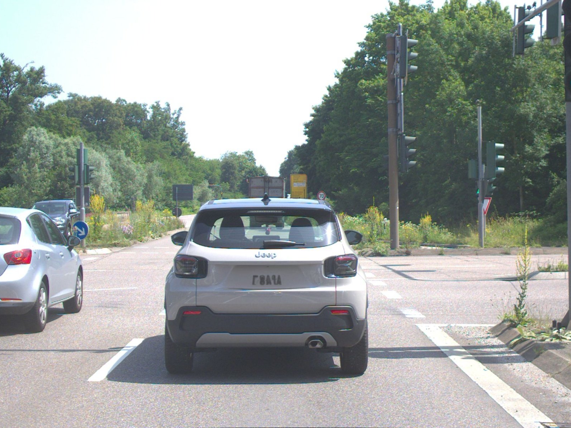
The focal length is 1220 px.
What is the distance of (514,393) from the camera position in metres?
9.79

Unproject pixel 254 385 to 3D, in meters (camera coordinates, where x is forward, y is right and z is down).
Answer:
(10.20, -0.26, 1.42)

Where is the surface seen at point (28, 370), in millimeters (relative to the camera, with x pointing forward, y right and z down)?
(11070, -2325, 1403)

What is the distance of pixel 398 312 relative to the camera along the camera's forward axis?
54.9ft

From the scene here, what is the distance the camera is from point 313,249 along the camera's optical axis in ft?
32.7

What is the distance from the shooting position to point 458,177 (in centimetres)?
6597

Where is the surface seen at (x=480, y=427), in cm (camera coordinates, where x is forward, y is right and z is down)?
(836, 134, 145)

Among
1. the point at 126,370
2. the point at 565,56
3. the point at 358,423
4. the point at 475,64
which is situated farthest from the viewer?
the point at 565,56

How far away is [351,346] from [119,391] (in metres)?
1.91

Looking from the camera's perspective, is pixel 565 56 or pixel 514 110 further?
pixel 565 56

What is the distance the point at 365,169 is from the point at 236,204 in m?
64.0

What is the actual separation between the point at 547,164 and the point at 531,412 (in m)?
52.0

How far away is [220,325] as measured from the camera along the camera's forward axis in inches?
387

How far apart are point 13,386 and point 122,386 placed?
0.90m

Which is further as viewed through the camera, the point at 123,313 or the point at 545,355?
the point at 123,313

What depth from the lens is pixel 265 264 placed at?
9.86 m

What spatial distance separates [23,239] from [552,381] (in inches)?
241

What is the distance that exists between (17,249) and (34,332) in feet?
3.10

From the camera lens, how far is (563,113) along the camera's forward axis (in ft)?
196

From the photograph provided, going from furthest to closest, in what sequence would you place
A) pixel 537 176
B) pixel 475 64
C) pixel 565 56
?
1. pixel 565 56
2. pixel 475 64
3. pixel 537 176

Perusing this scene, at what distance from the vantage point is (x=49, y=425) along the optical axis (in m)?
8.32

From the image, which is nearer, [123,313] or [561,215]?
[123,313]

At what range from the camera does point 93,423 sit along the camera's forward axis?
832 centimetres
